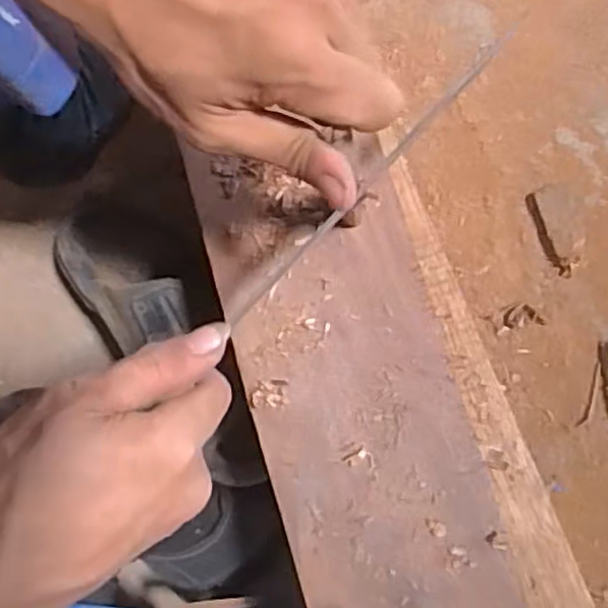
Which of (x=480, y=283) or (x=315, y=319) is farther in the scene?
(x=480, y=283)

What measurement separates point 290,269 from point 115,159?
0.287m

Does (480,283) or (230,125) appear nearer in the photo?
(230,125)

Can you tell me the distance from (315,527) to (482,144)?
38.5 centimetres

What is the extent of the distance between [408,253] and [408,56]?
304 mm

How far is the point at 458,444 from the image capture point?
1.237ft

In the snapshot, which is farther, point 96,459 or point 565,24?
point 565,24

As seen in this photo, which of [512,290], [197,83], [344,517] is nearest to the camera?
[197,83]

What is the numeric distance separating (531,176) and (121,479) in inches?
18.58

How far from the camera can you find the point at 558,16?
0.627m

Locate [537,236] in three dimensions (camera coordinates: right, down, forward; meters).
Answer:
(0.203, -0.059, 0.594)

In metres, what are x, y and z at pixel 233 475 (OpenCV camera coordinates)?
(-0.048, 0.117, 0.475)

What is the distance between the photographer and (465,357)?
17.55 inches

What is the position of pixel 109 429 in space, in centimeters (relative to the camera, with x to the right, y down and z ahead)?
(-7.3, 4.7, 25.9)

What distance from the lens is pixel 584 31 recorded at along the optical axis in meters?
0.624

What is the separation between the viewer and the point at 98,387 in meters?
0.263

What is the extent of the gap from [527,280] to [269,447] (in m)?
0.308

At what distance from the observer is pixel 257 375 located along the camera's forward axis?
0.385 meters

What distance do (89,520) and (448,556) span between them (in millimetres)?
202

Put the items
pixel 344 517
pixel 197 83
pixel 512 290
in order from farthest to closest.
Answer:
pixel 512 290 > pixel 344 517 > pixel 197 83

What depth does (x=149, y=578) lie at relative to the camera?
22.31 inches

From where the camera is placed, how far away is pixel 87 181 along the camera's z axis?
2.002ft

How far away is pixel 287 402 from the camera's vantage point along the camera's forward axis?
383mm
